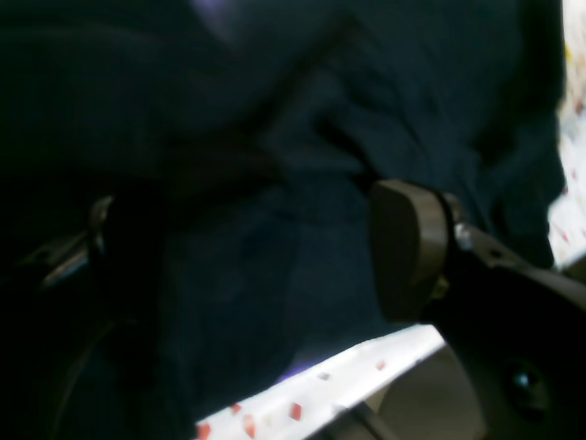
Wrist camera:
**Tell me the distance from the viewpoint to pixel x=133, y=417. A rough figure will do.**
Roughly 13cm.

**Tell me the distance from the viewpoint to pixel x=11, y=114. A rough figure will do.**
Roughly 10cm.

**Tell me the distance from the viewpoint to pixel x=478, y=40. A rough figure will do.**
Roughly 19cm.

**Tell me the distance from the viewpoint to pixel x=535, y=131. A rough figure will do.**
Roughly 20cm.

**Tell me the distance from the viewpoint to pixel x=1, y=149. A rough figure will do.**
Roughly 10cm.

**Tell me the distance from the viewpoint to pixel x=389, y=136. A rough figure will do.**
Roughly 16cm.

